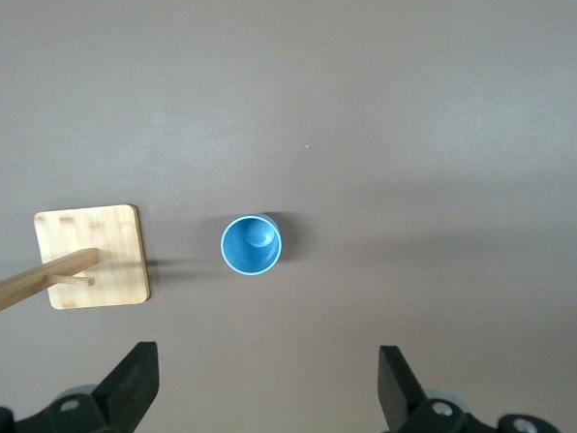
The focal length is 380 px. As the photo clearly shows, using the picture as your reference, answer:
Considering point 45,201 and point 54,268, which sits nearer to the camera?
point 54,268

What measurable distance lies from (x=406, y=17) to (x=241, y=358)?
58.4 cm

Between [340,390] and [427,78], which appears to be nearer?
[427,78]

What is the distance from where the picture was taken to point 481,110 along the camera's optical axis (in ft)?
1.827

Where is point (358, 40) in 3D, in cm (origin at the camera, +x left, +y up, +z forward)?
(-10.2, 25.6, 54.8)

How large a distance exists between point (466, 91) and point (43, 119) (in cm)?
64.0

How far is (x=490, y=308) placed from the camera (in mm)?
596

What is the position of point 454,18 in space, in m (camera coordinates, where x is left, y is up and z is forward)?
(-0.240, 0.285, 0.541)

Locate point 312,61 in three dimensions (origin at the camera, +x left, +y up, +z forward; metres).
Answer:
(-0.035, 0.227, 0.554)

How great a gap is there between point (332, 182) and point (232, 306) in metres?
0.255

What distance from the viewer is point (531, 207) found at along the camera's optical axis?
22.59 inches

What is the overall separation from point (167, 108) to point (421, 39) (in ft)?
1.275

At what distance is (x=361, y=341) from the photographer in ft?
1.998

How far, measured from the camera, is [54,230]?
1.929ft

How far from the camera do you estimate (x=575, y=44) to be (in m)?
0.541

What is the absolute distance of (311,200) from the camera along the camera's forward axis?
1.907ft

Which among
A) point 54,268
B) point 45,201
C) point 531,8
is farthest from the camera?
point 45,201

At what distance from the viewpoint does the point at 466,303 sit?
0.596 m

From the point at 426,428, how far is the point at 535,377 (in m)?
0.671

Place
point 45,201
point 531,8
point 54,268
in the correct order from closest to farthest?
1. point 54,268
2. point 531,8
3. point 45,201

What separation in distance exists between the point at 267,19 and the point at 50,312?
1.896 ft

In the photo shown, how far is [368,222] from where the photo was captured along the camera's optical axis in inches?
22.97

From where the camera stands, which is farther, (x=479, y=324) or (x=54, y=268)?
(x=479, y=324)
